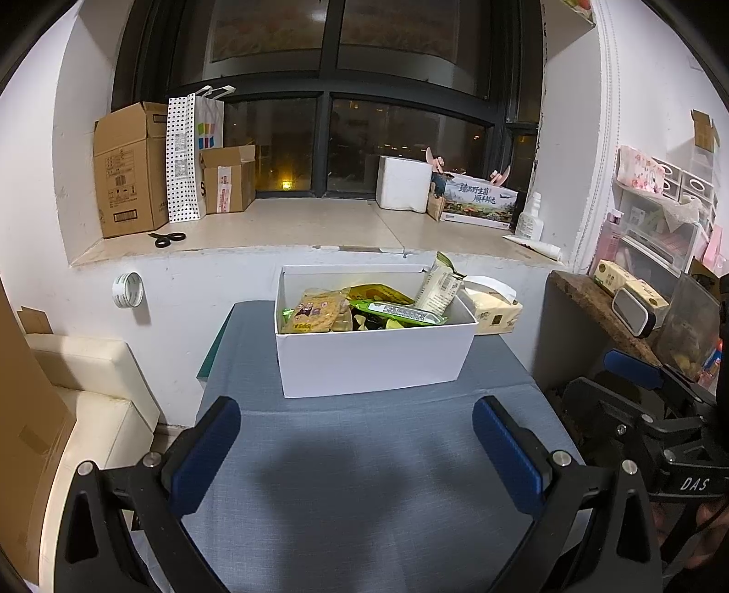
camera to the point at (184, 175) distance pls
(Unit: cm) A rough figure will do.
around 64 cm
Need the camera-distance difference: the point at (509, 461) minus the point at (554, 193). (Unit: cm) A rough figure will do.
around -65 cm
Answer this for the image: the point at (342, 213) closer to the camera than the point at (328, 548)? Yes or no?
no
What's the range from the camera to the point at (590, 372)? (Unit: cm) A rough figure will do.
around 104 cm
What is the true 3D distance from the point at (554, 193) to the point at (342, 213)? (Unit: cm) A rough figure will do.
around 69 cm
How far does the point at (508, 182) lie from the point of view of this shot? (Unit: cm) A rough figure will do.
around 99 cm
